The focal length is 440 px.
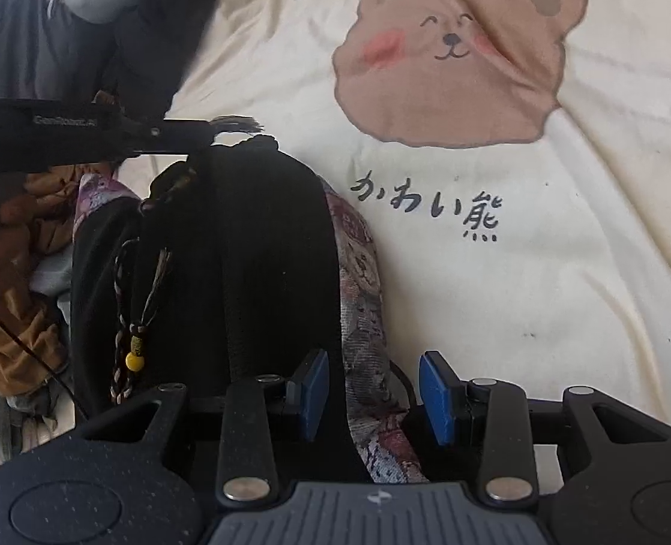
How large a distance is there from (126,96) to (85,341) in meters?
0.36

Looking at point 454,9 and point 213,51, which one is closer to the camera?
point 454,9

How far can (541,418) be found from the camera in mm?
83

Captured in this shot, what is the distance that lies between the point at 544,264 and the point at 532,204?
30 millimetres

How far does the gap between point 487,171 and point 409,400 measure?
11.7 centimetres

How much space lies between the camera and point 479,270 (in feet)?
0.65

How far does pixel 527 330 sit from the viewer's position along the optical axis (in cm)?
17.4

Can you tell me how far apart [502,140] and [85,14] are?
0.60 metres

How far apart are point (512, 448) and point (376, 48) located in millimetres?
296

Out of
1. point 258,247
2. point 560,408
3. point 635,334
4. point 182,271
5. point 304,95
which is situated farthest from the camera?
point 304,95

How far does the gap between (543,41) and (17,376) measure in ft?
1.86

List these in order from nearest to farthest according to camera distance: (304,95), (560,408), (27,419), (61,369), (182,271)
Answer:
(560,408)
(182,271)
(304,95)
(61,369)
(27,419)

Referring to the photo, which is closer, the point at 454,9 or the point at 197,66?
the point at 454,9

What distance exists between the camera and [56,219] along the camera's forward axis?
482mm

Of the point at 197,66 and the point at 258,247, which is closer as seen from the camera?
the point at 258,247

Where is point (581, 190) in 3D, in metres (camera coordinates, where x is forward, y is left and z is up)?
(0.175, -0.108, 0.036)

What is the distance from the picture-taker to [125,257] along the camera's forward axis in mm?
272

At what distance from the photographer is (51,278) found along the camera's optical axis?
0.43 m

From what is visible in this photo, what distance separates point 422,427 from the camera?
172mm

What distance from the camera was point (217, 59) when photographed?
0.44m

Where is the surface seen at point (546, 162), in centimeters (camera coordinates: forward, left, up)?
(19.0, -9.8, 5.1)

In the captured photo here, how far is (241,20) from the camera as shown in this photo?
0.44 meters

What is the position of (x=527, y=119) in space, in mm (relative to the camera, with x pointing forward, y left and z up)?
(202, -95, 77)
